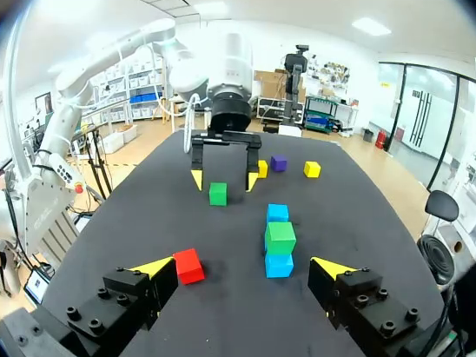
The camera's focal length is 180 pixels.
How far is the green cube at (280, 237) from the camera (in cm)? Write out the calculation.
Physical size ≈ 3.9 cm
Edges: (280, 222), (280, 254)
Size in the image = 254 - 222 = 32 px
Distance = focal length × physical size / size in the image = 180 × 3.9 / 32 = 21.9 cm
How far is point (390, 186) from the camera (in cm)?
206.3
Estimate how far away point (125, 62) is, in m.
2.929
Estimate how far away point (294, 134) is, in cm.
242.7
